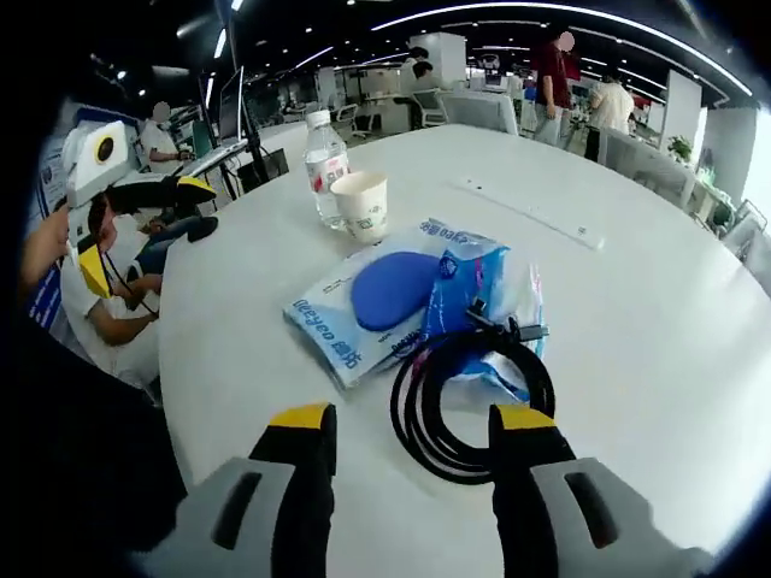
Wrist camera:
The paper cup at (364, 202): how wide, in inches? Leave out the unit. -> 2.4
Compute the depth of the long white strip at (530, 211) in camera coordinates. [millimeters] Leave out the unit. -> 375
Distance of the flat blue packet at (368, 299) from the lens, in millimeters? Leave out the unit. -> 249
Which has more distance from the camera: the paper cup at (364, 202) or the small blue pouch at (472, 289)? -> paper cup
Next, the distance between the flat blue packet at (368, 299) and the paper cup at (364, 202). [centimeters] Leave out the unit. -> 11.7
